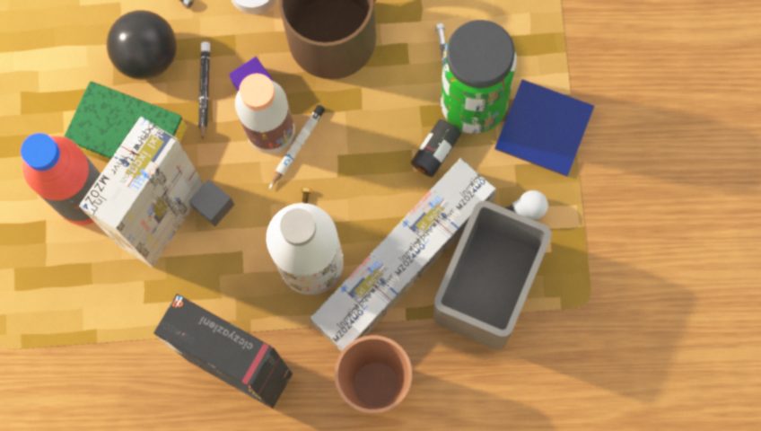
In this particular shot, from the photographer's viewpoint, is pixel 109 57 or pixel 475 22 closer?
pixel 475 22

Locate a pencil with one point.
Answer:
(204, 88)

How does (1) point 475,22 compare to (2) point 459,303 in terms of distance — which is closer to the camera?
(1) point 475,22

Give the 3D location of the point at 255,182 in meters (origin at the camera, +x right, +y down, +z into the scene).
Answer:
(-0.120, -0.031, 1.338)

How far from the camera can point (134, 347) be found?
51.39 inches

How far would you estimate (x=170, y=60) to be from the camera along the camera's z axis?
4.362 ft

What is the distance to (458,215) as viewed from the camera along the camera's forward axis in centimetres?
128.8

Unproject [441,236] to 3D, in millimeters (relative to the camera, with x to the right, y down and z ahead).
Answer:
(56, 19, 1283)

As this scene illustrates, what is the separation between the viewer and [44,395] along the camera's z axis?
4.256 feet

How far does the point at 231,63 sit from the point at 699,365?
1.736 feet

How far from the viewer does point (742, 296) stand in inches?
51.26

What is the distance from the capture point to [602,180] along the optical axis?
1331mm

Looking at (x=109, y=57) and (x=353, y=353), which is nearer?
(x=353, y=353)

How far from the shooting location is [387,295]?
1.27 meters

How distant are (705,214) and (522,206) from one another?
0.18 m

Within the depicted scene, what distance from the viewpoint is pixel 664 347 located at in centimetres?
129.3

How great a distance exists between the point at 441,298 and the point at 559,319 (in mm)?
140

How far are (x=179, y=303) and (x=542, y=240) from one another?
1.104 feet

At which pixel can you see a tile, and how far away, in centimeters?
(544, 127), 133.8 centimeters
